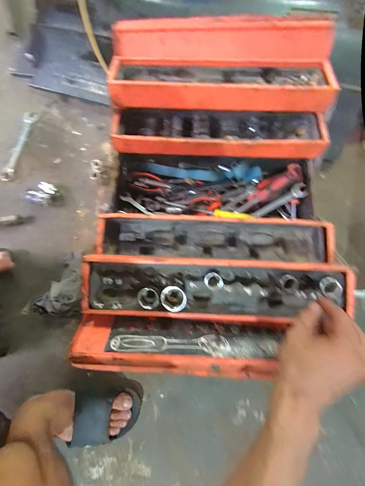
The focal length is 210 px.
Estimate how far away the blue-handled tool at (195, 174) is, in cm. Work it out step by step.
Edge pixels: (143, 170), (262, 172)
Actual size across the view ≈ 30.0 cm
Apparent size = √((262 - 143)² + (172 - 170)²) = 119 px
Depth = focal length · actual size / apparent size = 210 · 30.0 / 119 = 52.9 cm
